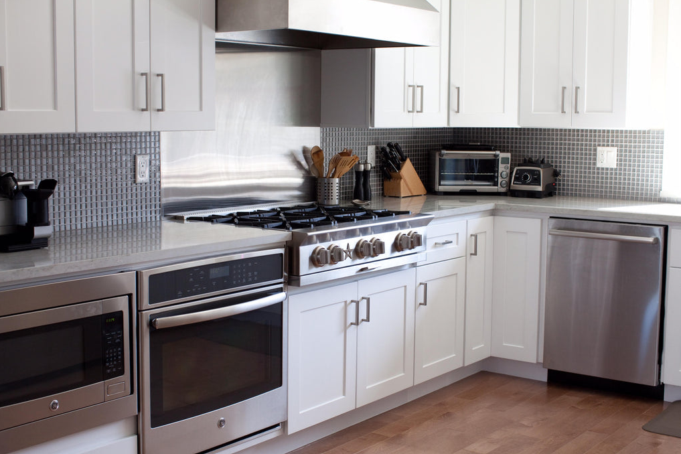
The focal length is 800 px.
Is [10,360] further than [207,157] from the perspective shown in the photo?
No

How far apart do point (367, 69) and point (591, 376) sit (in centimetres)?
191

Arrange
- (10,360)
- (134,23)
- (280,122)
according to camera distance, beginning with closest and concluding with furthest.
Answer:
1. (10,360)
2. (134,23)
3. (280,122)

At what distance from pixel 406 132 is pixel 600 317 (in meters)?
1.50

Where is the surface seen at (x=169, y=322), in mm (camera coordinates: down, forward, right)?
(298, 2489, -533)

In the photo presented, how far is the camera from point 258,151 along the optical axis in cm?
368

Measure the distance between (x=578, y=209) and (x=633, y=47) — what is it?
90 cm

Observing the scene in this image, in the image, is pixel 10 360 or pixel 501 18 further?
pixel 501 18

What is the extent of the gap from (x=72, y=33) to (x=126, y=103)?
0.96ft

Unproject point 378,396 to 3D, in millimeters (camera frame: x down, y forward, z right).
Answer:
(735, 3464, 166)

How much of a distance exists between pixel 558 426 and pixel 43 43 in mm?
2605

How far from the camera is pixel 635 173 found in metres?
4.35

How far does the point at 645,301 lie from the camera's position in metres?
3.74

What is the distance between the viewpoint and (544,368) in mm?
4151

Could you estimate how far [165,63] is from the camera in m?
2.80

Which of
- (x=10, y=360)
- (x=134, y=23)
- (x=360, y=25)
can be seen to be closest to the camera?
(x=10, y=360)

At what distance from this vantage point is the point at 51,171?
2.83 metres

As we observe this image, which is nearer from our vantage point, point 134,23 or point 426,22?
point 134,23

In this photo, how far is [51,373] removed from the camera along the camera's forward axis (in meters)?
2.24

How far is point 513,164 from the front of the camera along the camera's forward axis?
4784mm

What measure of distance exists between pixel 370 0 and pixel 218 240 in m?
1.22

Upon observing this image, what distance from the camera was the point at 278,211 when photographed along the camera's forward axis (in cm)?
347

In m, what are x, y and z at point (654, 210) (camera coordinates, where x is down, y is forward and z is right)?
(-0.08, 3.83, 1.51)
